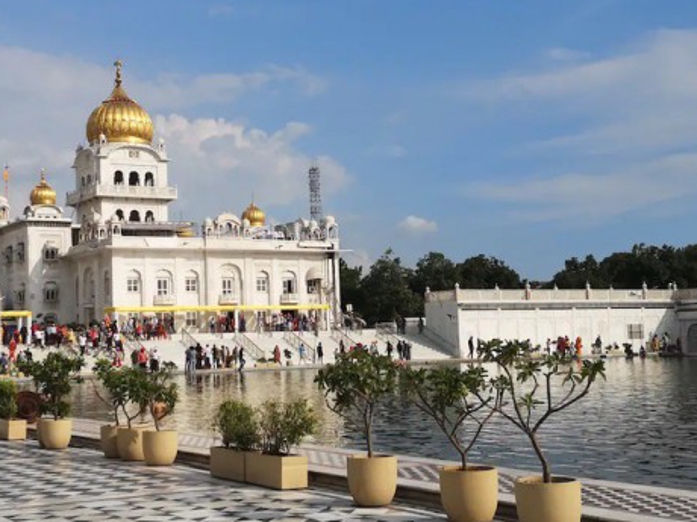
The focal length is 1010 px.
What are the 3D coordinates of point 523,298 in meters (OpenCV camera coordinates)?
(9.86, 2.14, 56.69)

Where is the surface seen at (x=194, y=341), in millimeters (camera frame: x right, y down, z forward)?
(-7648, 3995, 50023)

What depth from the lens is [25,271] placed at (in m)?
65.5

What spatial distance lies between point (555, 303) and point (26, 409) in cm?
4229

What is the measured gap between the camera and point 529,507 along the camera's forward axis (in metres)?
7.74

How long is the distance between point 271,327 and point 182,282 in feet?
25.4

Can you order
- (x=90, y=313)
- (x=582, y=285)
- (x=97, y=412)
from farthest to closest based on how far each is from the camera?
(x=582, y=285), (x=90, y=313), (x=97, y=412)

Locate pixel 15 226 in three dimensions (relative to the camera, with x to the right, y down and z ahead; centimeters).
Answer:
(-2220, -232, 6707)

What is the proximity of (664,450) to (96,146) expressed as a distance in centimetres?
5862

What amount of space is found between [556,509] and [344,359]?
3469mm

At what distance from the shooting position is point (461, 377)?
922 centimetres

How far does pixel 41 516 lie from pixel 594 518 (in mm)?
5145

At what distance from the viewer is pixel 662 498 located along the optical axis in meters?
9.28

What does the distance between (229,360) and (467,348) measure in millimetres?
14442

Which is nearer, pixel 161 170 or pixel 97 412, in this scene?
pixel 97 412

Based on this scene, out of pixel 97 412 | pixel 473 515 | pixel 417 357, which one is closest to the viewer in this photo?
pixel 473 515

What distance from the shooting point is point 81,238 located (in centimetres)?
6640

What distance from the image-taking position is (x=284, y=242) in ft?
214

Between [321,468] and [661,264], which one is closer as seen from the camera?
[321,468]

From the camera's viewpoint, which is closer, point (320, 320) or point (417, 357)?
point (417, 357)

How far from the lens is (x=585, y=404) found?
22.1 metres

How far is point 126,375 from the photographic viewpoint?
45.5 ft

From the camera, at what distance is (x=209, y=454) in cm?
1277
